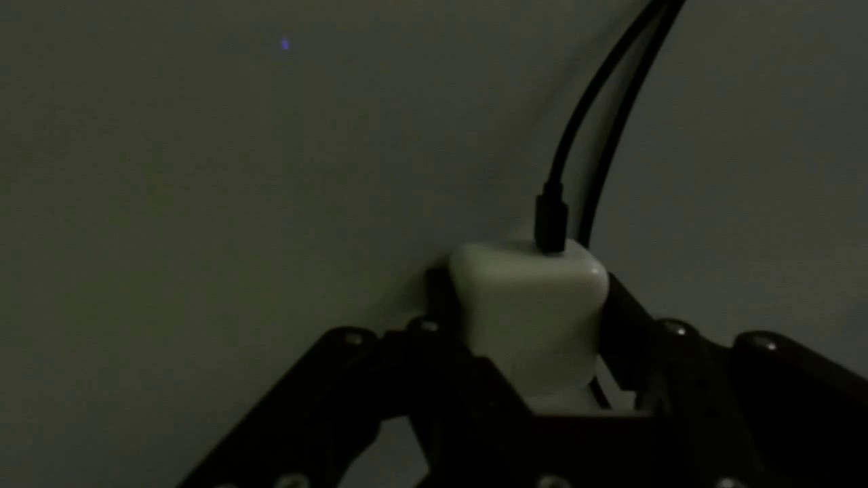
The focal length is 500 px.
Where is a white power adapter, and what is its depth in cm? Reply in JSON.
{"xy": [531, 312], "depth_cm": 14.1}
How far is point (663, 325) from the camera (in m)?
0.126
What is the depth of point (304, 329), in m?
0.168
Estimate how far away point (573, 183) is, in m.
0.162
